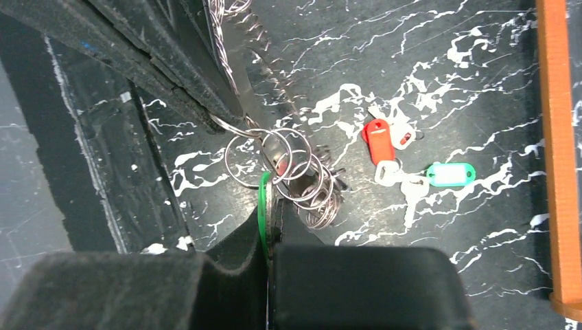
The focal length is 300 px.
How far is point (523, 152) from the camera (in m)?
0.29
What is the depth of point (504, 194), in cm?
29.1
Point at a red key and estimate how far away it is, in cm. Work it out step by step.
Position in the image: (377, 130)
Opposite edges: (372, 120), (384, 159)
Span in the image = sqrt((384 - 372)^2 + (159 - 120)^2) = 41 px
Physical span ≈ 4.0 cm
Depth = focal length * physical span / span in the image = 300 * 4.0 / 41 = 29.3 cm
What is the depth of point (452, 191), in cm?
29.4
